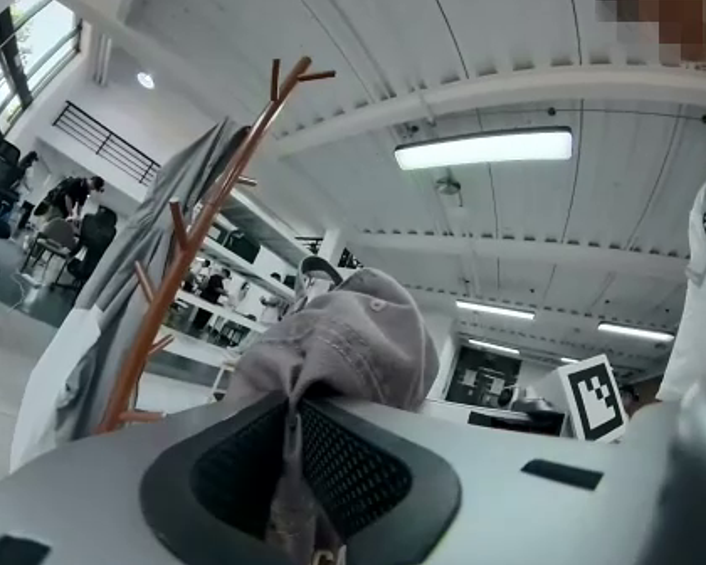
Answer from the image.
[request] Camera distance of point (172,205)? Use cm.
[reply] 29.9 cm
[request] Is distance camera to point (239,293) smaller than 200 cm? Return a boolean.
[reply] false
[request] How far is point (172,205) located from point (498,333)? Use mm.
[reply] 6067 mm
